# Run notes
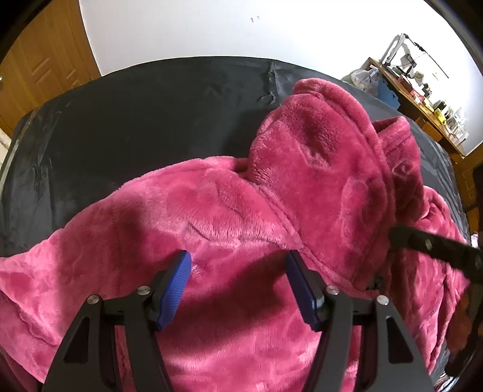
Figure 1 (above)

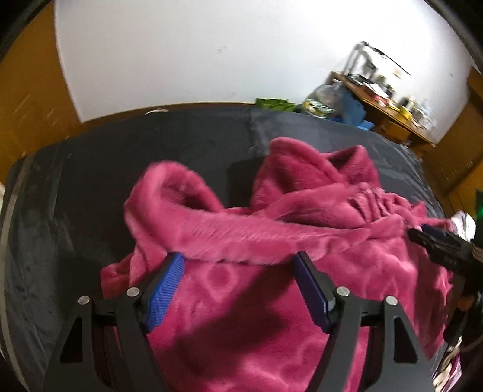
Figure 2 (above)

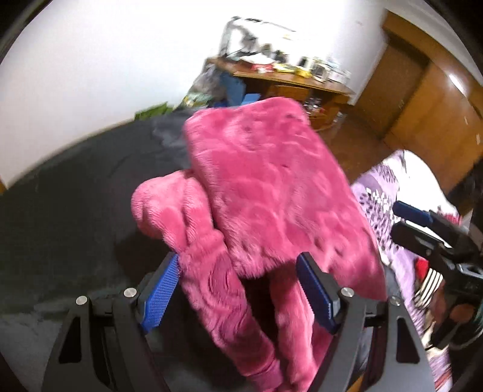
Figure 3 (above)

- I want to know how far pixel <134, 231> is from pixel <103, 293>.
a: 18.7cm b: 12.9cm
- b
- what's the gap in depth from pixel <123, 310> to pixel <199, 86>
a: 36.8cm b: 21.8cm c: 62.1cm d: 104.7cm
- d
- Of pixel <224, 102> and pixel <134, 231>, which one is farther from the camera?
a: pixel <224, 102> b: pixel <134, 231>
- a
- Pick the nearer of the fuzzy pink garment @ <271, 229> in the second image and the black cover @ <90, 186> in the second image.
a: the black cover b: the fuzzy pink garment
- b
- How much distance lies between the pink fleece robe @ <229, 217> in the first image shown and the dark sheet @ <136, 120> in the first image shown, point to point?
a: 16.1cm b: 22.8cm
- a
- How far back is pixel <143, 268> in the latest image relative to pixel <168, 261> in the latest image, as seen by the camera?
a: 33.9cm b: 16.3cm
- b
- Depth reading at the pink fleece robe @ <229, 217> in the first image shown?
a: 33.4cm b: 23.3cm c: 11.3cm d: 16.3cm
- c
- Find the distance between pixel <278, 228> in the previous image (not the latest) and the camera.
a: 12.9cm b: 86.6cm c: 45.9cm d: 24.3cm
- a
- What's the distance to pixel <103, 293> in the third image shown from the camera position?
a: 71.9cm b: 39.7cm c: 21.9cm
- c
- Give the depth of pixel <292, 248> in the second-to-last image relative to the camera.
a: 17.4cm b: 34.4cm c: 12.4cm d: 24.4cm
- c
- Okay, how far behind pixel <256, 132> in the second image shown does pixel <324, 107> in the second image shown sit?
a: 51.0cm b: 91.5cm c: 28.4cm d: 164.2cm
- b
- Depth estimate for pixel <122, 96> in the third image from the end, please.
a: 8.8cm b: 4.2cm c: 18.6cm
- c
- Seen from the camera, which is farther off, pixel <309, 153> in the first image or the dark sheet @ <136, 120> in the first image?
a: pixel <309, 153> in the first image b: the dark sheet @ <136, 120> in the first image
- b
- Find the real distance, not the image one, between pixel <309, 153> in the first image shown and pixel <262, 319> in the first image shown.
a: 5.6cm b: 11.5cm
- b
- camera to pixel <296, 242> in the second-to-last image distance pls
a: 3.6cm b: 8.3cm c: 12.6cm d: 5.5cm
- c
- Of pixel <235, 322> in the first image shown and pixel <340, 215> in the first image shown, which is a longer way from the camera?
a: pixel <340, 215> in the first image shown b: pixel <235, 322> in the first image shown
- a
